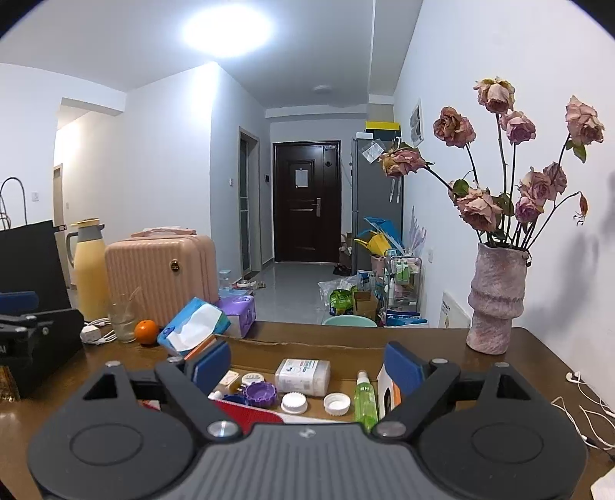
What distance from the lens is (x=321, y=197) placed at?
4783 mm

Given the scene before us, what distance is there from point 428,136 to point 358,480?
2.153m

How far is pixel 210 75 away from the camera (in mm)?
2409

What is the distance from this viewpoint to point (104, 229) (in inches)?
117.42

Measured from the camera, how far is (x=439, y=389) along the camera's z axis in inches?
2.82

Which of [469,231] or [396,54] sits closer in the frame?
[469,231]

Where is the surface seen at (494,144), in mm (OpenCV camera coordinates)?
(684, -492, 804)

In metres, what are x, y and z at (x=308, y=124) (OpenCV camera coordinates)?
(-0.006, -2.671, 4.456)

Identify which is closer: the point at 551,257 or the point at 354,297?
the point at 551,257

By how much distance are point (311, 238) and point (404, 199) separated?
7.620ft

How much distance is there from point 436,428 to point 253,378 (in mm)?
463

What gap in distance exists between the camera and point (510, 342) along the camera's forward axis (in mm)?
571

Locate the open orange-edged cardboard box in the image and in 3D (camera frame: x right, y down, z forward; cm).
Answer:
(308, 348), at (-0.1, 12.1, 48.5)

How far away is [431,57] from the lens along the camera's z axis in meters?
1.312

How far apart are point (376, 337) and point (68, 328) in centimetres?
75.6

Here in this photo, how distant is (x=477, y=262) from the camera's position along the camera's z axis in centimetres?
54.4

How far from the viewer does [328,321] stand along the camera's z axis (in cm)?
220.0

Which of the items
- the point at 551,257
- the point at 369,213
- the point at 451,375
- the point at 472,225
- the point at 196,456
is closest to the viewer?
the point at 196,456
